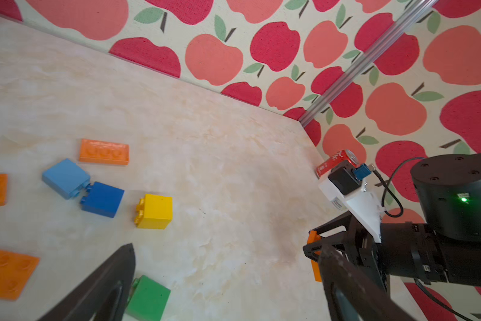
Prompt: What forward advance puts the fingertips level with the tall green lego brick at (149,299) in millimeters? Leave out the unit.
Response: 63

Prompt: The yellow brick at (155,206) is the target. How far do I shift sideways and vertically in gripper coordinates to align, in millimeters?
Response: 97 left, 115 down

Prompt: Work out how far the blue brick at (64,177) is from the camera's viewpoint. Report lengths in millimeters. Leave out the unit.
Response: 251

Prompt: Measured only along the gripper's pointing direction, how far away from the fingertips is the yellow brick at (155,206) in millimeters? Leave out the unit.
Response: 144

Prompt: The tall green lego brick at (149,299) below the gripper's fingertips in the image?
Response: yes

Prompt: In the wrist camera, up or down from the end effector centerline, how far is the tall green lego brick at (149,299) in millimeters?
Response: 163 down

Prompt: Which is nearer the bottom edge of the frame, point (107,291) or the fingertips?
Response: point (107,291)

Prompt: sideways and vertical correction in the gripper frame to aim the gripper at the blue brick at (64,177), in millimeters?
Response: 200 left, 66 down

